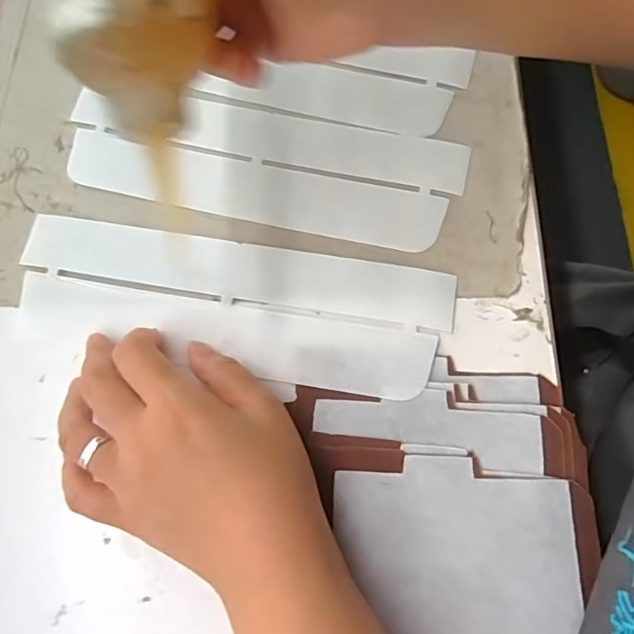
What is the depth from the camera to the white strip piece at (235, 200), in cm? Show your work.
Opposite edges: (70, 157), (441, 229)
Physical size across the view ~ 21.1 cm
Size in the image = sqrt((441 - 70)**2 + (229 - 157)**2) = 378 px
Focal length ~ 500 px
Depth = focal length * physical size / size in the image = 500 * 21.1 / 378 = 27.9 cm
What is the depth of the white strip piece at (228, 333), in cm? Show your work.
Opposite edges: (20, 302), (431, 372)
Physical size across the view ~ 21.2 cm
Size in the image = sqrt((431 - 20)**2 + (372 - 302)**2) = 417 px
Depth = focal length * physical size / size in the image = 500 * 21.2 / 417 = 25.4 cm
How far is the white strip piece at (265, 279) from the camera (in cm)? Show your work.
Opposite edges: (29, 239), (455, 303)
Physical size across the view ~ 22.6 cm
Size in the image = sqrt((455 - 29)**2 + (303 - 239)**2) = 431 px
Depth = focal length * physical size / size in the image = 500 * 22.6 / 431 = 26.2 cm
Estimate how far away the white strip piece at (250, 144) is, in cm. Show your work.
Opposite edges: (76, 103), (467, 172)
Physical size across the view ~ 22.8 cm
Size in the image = sqrt((467 - 76)**2 + (172 - 103)**2) = 397 px
Depth = focal length * physical size / size in the image = 500 * 22.8 / 397 = 28.7 cm
